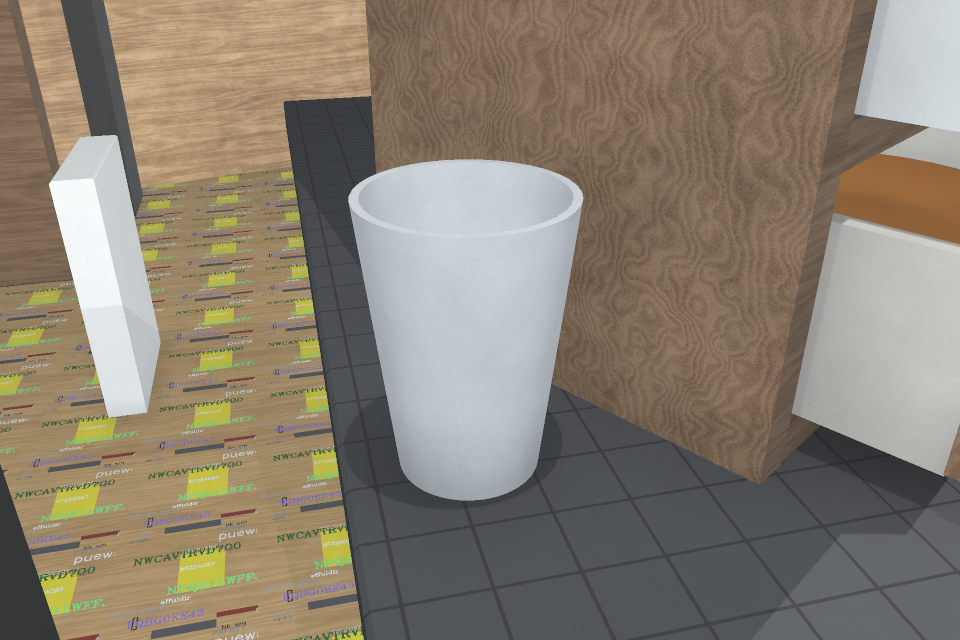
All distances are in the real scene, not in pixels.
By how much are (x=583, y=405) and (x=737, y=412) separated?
6.8 cm

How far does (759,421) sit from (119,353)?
5.490 ft

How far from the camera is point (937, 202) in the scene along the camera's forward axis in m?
0.47

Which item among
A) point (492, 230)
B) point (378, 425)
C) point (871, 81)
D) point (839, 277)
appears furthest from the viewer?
point (378, 425)

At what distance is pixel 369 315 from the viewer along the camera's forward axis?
16.08 inches

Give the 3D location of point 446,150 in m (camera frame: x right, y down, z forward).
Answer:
(-0.014, -0.072, 0.350)

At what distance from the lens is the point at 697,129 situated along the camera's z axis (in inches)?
10.35

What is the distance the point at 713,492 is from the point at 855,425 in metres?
0.05

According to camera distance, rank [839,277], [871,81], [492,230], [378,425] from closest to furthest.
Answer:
[871,81] < [839,277] < [492,230] < [378,425]

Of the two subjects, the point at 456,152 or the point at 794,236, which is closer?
the point at 794,236

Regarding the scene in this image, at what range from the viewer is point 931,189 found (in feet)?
1.59

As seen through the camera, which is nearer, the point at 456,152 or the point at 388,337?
the point at 388,337

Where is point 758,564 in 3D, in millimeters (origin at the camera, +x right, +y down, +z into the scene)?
(87, 76, 259)

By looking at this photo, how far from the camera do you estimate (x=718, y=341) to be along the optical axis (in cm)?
28.5

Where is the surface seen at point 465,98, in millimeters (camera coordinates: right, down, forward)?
(-6, -89, 331)

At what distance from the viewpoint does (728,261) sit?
0.890 feet

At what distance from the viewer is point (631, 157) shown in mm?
284

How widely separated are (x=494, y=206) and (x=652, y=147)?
0.191ft

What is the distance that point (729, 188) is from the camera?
0.859ft

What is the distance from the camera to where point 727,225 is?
26.7 centimetres

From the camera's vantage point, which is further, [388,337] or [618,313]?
[618,313]

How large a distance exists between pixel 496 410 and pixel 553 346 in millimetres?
28
